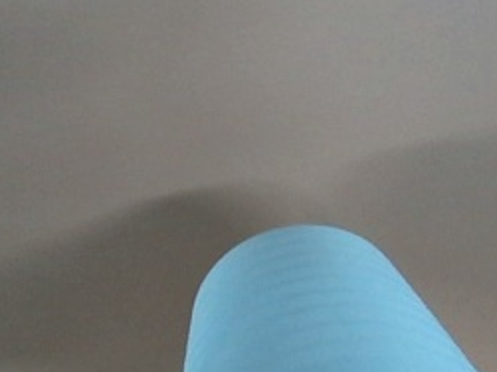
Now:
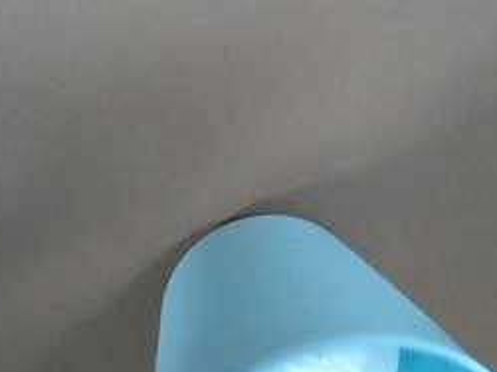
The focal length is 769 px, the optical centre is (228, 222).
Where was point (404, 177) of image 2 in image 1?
out of view
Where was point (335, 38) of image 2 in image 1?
out of view
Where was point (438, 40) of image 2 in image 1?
out of view
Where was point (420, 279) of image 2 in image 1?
out of view
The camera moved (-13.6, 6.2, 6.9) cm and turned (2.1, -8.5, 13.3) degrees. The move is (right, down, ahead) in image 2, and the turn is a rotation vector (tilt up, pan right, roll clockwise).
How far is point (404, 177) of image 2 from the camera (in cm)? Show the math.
Same point in image 1: out of view, so can't triangulate
Depth ≈ 20.8 cm
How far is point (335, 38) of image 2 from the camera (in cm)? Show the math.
Same point in image 1: out of view, so can't triangulate
Depth ≈ 19.4 cm
